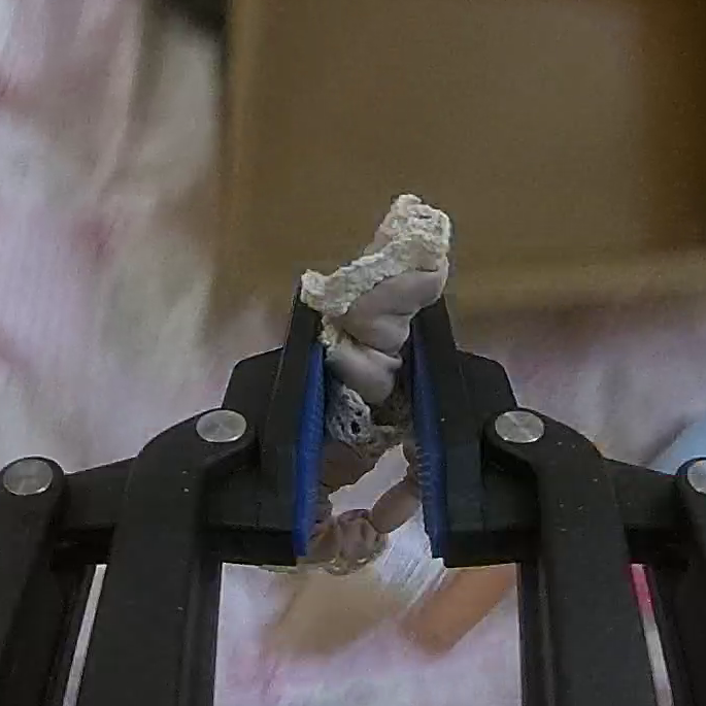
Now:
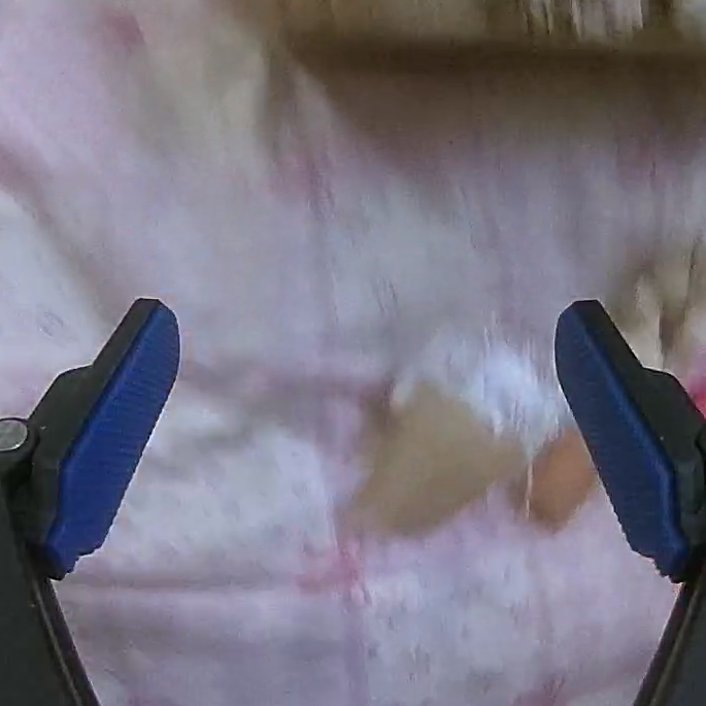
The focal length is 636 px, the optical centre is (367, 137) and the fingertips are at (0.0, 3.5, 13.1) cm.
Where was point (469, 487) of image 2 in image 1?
[363, 621]
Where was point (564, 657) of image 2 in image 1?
out of view
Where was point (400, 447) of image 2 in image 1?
[309, 588]
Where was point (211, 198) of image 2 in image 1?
[164, 398]
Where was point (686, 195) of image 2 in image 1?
[573, 394]
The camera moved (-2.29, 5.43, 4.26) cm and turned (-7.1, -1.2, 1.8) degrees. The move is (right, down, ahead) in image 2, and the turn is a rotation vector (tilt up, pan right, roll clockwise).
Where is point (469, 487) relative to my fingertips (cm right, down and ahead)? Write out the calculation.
Match in image 1: (363, 621)
Lens distortion: too large to triangulate
Depth ≈ 16.8 cm
Right of the camera ≈ 3.1 cm
Down from the camera ≈ 10.5 cm
Offset = (right, down, depth) − fingertips = (3.1, 10.5, 16.8) − (0.0, 3.5, 13.1) = (3.1, 7.0, 3.7) cm
Would closing now pinch that exact spot? no
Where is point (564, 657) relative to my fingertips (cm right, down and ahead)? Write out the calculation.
Match in image 1: out of view, so can't triangulate
Depth ≈ 14.9 cm
Right of the camera ≈ 6.5 cm
Down from the camera ≈ 17.1 cm
Offset = (right, down, depth) − fingertips = (6.5, 17.1, 14.9) − (0.0, 3.5, 13.1) = (6.5, 13.6, 1.8) cm
Would closing now pinch that exact spot? no
